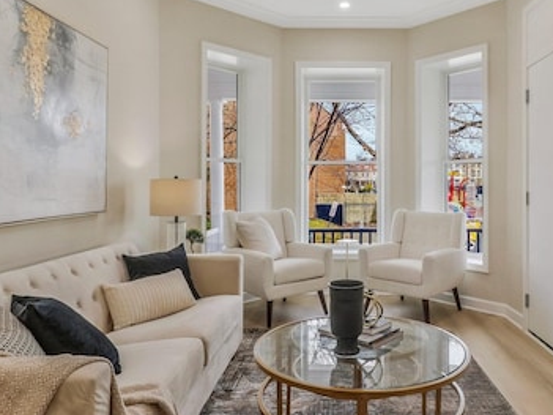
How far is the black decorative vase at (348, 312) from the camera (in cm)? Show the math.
Opposite edges: (346, 279), (346, 355)
Real size ≈ 32.1 cm
Apparent size = 355 - 279 = 76 px
Focal length ≈ 480 px
Distance = focal length × real size / apparent size = 480 × 32.1 / 76 = 202.7 cm
